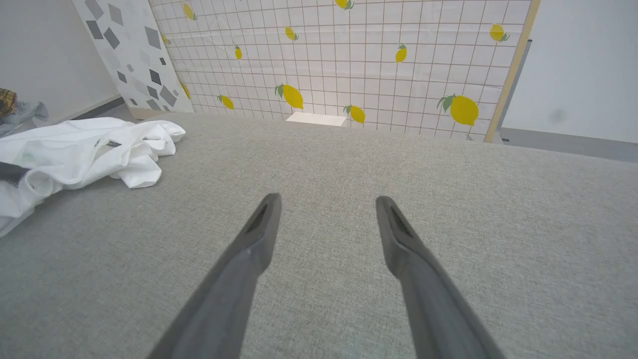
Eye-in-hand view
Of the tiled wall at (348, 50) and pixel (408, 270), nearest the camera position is pixel (408, 270).
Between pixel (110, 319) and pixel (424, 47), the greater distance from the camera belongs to pixel (424, 47).
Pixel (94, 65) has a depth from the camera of 154.0 cm.
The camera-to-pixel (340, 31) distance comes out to 74.6 cm.
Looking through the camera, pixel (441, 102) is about 75.3 cm away.
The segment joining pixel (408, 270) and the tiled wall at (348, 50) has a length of 81.9 cm.
